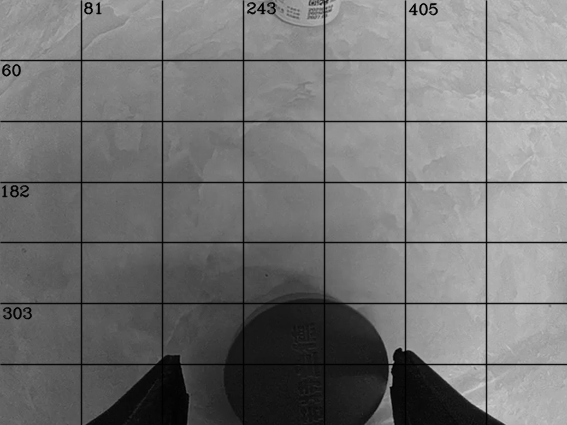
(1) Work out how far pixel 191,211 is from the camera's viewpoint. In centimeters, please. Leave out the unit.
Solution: 11.4
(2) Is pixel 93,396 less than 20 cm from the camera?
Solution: yes
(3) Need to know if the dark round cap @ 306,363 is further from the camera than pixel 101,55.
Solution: no
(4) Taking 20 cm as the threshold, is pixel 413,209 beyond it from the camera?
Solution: no
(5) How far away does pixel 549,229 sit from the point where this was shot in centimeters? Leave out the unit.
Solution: 11.8
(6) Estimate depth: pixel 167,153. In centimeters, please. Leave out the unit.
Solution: 11.8
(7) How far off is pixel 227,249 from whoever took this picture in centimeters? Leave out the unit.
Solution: 11.2
